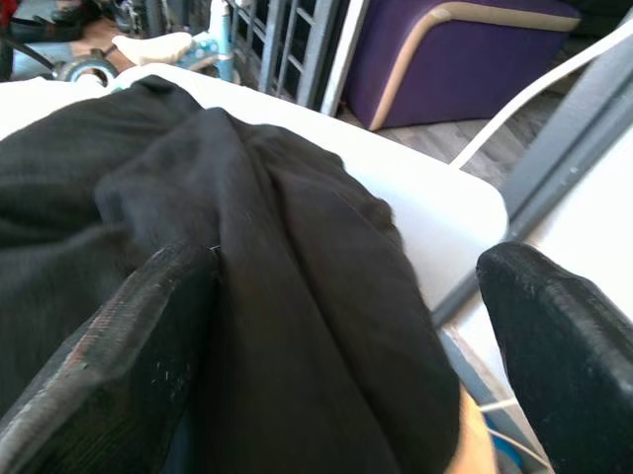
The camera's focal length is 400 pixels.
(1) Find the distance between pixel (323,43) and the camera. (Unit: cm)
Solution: Looks like 111.7 cm.
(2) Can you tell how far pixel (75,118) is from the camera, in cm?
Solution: Looks like 15.6 cm.
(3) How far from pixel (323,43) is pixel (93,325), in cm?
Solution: It's about 118.3 cm.
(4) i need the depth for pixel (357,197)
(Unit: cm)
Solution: That's 19.0 cm.
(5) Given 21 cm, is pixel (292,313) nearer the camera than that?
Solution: yes
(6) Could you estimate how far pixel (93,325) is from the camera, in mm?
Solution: Around 63 mm.
